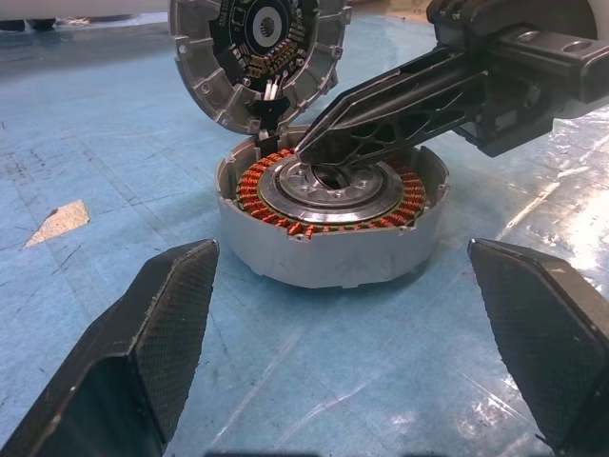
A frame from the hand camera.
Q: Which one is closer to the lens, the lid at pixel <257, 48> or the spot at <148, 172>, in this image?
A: The lid at pixel <257, 48>
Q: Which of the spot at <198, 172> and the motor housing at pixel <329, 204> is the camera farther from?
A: The spot at <198, 172>
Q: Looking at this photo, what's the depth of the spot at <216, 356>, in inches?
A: 4.8 inches
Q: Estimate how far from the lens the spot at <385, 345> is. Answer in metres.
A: 0.127 metres
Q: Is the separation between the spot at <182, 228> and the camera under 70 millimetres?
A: No
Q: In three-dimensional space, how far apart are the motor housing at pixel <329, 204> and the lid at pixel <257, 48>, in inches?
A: 3.1 inches
